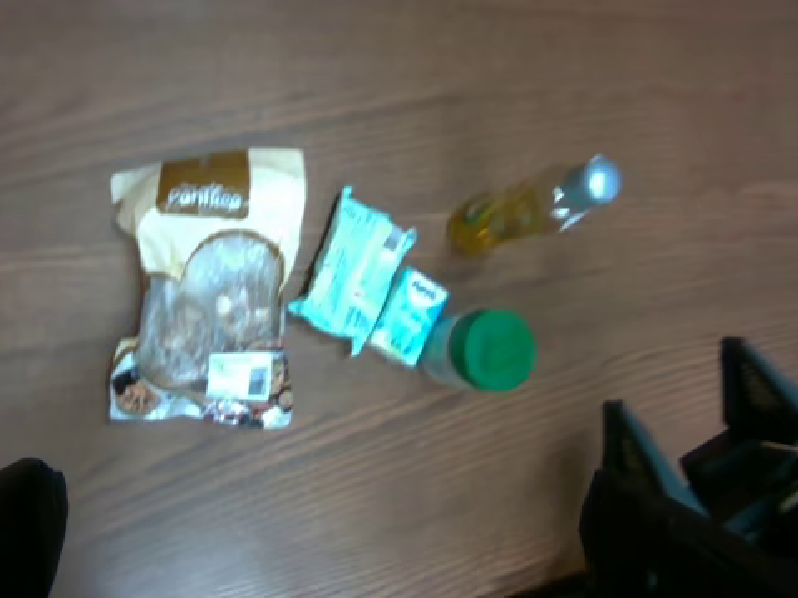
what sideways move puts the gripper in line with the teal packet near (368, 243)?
0.042 metres to the right.
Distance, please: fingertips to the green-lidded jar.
Approx. 0.347 metres.
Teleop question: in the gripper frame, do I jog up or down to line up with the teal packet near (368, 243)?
Down.
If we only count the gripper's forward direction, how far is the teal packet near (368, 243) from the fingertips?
Approx. 0.368 metres.
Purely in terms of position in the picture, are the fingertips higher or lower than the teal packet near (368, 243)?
Lower.
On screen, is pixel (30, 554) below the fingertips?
Yes.
